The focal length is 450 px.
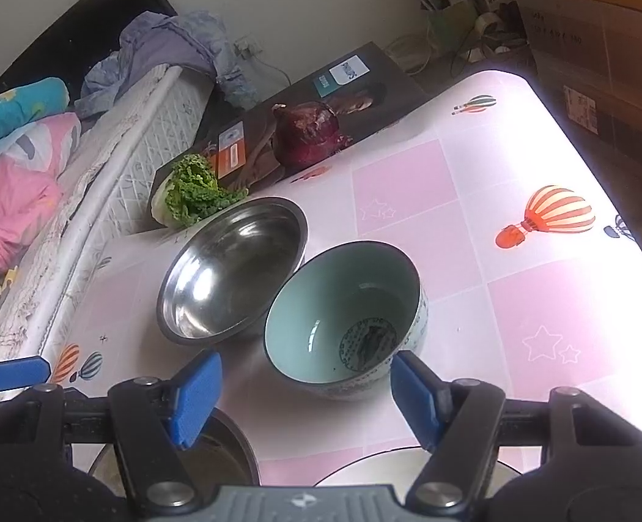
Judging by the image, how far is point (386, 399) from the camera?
1.001 ft

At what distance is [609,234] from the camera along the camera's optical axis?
0.31m

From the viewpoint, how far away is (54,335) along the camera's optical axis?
2.267ft

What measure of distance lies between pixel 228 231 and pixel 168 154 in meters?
0.88

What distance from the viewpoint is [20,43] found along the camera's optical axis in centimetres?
158.6

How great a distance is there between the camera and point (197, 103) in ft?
4.97

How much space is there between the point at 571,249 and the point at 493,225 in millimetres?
69

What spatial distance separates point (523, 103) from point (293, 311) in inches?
14.10

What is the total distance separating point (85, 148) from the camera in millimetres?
1142

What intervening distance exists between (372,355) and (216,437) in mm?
130

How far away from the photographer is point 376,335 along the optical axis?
0.34 m

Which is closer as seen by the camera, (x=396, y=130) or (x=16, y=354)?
(x=396, y=130)

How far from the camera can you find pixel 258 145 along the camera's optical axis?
2.569 feet

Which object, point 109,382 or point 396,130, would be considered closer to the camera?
point 109,382

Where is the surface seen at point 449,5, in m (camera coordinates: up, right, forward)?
(0.858, 0.440, 1.338)

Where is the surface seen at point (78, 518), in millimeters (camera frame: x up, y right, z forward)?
(-33, -31, 46)

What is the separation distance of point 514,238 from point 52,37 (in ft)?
6.59

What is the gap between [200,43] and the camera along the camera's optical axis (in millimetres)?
1416

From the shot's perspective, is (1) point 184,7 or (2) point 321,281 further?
(1) point 184,7

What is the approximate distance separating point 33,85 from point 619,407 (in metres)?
1.53

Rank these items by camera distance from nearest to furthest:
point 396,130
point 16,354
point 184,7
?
point 396,130
point 16,354
point 184,7

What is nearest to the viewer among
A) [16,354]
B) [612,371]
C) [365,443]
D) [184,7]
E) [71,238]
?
[612,371]

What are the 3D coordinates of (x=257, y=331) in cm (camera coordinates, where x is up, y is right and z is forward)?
(-6.1, -5.5, 38.9)
